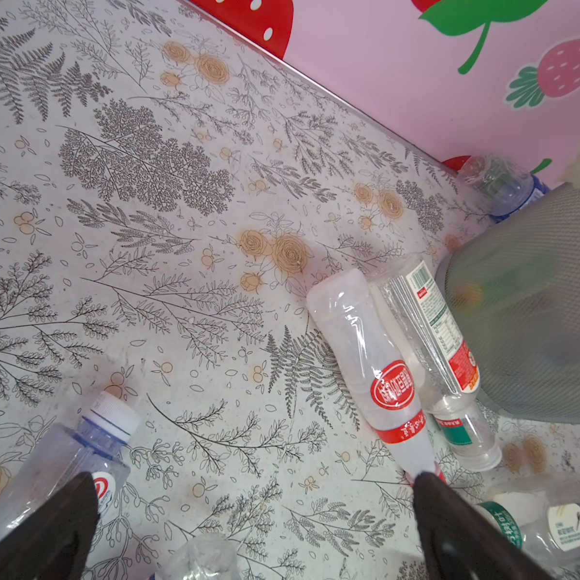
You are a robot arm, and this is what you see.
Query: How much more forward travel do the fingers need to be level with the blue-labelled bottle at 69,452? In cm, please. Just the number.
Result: 6.9
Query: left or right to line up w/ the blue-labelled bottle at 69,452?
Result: left
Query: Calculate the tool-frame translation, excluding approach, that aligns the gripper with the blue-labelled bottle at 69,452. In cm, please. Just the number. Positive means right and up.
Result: -10.4, -6.4
